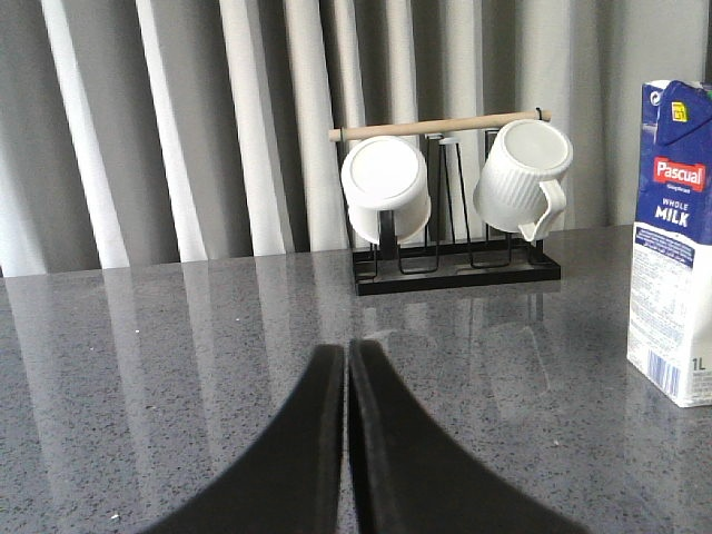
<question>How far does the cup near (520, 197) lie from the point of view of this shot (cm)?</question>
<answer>approximately 54.4 centimetres</answer>
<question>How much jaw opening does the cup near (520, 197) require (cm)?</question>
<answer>approximately 8.1 centimetres</answer>
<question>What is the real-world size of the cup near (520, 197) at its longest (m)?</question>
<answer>approximately 0.117 metres</answer>
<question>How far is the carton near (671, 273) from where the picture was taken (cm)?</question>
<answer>approximately 34.8 centimetres</answer>
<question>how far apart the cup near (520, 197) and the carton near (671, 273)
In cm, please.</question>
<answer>approximately 20.9 centimetres</answer>
